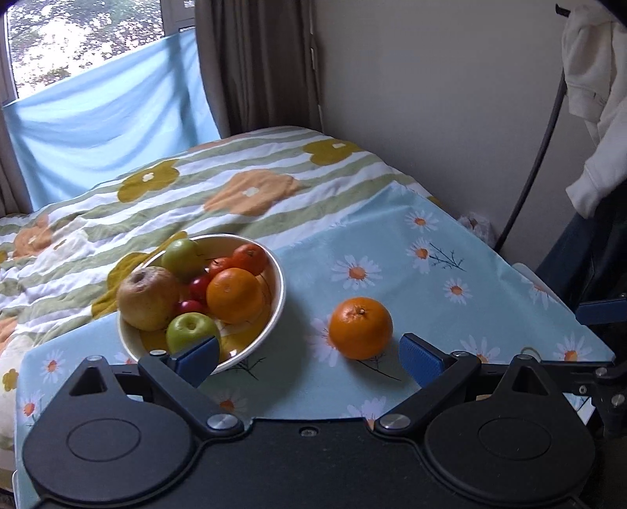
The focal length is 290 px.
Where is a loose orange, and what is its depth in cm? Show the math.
Pixel: (361, 327)
Endpoints: (327, 328), (392, 328)
Size in pixels = 392 − 327 = 65 px
True size ≈ 6.1 cm
Distance from the camera = focal length × true size / size in pixels = 290 × 6.1 / 65 = 27.2 cm
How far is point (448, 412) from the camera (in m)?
0.061
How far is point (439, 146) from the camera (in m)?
0.865
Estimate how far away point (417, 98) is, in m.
0.842
